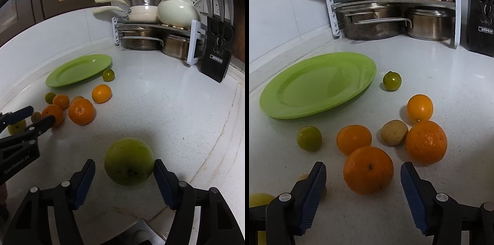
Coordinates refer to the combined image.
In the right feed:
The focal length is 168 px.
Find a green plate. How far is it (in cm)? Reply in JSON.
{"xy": [299, 106], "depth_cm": 25.0}
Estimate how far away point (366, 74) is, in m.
0.271
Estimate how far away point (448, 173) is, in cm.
14.4
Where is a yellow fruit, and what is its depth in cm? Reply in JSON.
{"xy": [256, 199], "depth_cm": 10.5}
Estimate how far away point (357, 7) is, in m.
0.392
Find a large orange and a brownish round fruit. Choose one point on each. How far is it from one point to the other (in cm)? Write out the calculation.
Large orange: at (368, 170), depth ≈ 12.5 cm
Brownish round fruit: at (394, 132), depth ≈ 16.7 cm
Offset across the image ≈ 3.8 cm
Depth offset = 16.7 - 12.5 = 4.2 cm
Total distance = sqrt(offset across the image^2 + depth offset^2) = sqrt(3.8^2 + 4.2^2) = 5.7 cm
